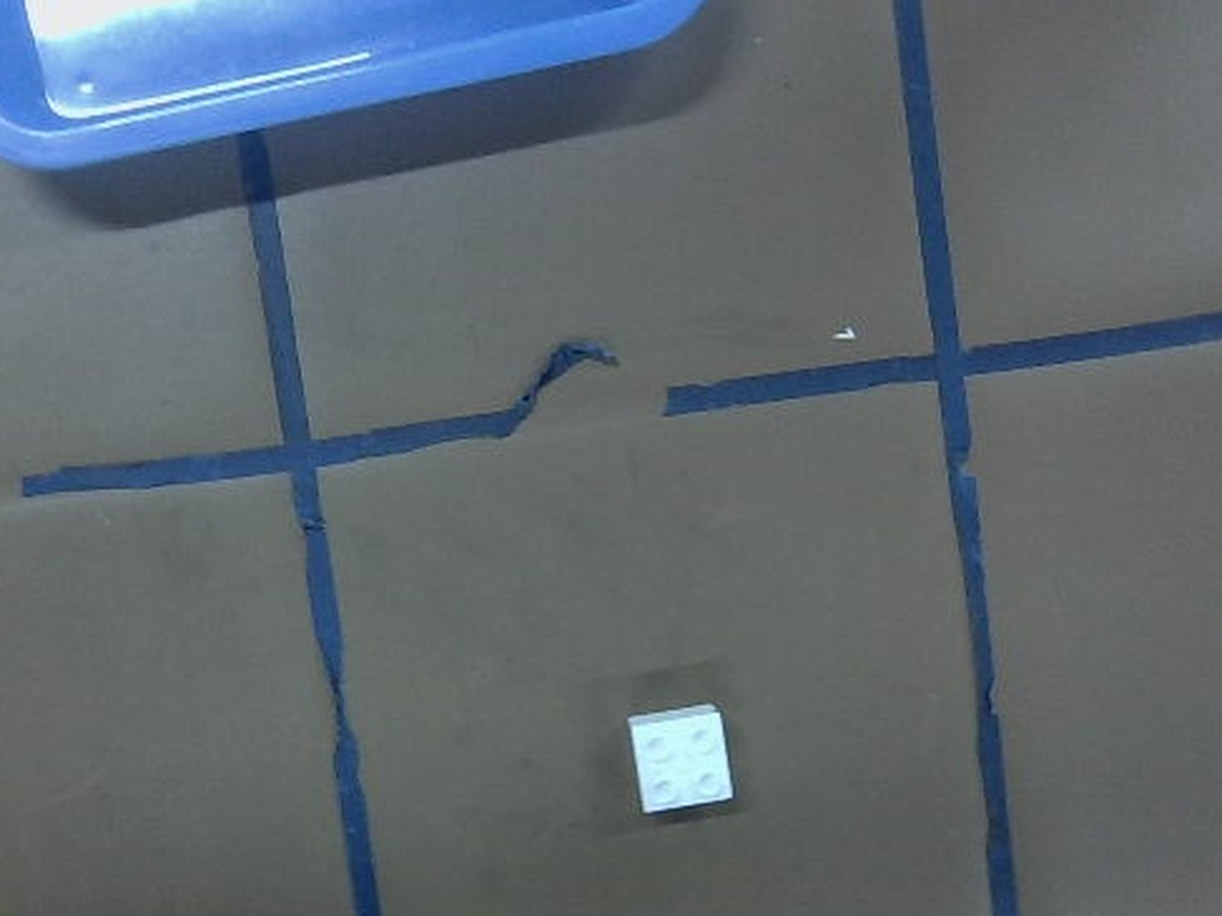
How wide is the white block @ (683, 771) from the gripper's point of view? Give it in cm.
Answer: 3.2
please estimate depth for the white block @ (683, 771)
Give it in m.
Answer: 0.411
